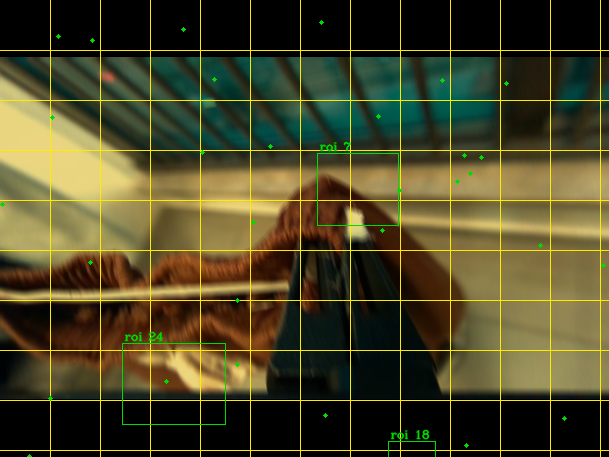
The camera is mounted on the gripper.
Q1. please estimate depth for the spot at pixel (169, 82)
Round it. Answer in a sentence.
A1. From the look of it, the spot at pixel (169, 82) is 86 centimeters from the camera.

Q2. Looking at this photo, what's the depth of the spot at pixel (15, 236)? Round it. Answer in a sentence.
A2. Relative to the camera, the spot at pixel (15, 236) sits at a depth of 82 centimeters.

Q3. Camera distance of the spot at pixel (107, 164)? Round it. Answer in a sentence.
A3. The spot at pixel (107, 164) sits 146 centimeters from the camera.

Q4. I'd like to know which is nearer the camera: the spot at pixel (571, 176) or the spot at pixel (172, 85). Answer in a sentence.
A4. Comparing the spot at pixel (571, 176) with the spot at pixel (172, 85), the nearer to the camera is the spot at pixel (571, 176).

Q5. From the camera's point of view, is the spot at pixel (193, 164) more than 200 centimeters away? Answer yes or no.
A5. No.

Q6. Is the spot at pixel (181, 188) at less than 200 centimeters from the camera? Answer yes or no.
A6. Yes.

